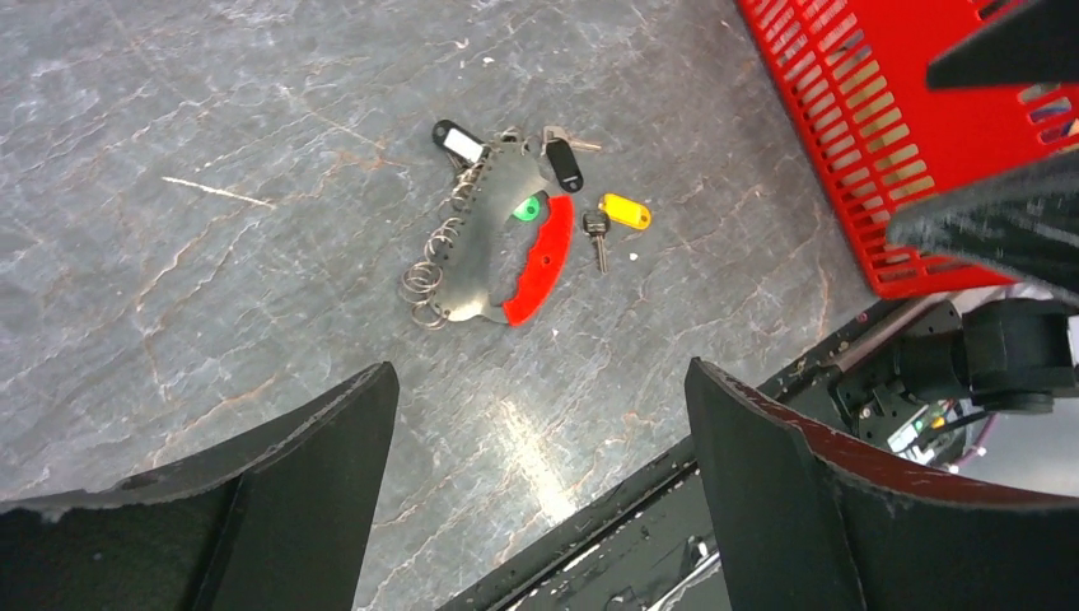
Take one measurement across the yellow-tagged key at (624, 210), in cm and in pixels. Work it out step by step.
True span ≈ 4.6 cm
Edges: (601, 202), (650, 220)
Span in pixels = √((650 − 601)² + (220 − 202)²) = 52 px
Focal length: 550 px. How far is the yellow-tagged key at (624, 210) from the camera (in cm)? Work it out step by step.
Depth = focal length × true span / span in pixels = 550 × 4.6 / 52 = 48.7 cm
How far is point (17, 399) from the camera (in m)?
0.307
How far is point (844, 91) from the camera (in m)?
0.494
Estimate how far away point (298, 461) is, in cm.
8.9
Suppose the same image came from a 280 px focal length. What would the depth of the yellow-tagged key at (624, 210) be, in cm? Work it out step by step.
Depth = focal length × true span / span in pixels = 280 × 4.6 / 52 = 24.8 cm
